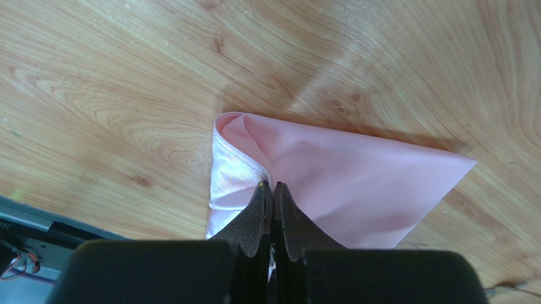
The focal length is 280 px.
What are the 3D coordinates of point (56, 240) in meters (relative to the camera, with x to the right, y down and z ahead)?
(-0.237, 0.098, 0.310)

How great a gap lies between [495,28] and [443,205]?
145 millimetres

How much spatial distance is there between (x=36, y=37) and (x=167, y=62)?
0.218 feet

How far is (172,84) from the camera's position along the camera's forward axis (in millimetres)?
160

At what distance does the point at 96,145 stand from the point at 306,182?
0.15 meters

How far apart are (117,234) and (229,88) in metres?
0.24

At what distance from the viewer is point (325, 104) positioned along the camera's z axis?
16.1 centimetres

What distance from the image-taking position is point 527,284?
32.0 centimetres

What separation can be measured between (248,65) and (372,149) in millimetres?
95

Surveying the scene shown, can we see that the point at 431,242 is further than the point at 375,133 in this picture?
Yes

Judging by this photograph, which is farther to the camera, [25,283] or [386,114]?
[25,283]

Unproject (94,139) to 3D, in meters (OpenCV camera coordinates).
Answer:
(-0.124, -0.008, 0.198)

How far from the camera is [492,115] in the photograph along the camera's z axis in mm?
157

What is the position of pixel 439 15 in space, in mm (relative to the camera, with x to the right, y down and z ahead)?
(75, -60, 122)

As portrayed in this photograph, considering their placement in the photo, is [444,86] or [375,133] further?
[375,133]

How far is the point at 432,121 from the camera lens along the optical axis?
0.16 metres

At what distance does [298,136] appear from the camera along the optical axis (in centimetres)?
17.6

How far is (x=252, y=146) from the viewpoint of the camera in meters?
0.18

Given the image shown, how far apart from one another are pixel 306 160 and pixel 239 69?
0.251ft

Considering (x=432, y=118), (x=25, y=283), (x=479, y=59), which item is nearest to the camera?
(x=479, y=59)

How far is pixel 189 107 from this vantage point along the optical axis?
170 millimetres

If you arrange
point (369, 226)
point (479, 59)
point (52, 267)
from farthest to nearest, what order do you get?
point (52, 267)
point (369, 226)
point (479, 59)

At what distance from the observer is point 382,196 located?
0.21 m
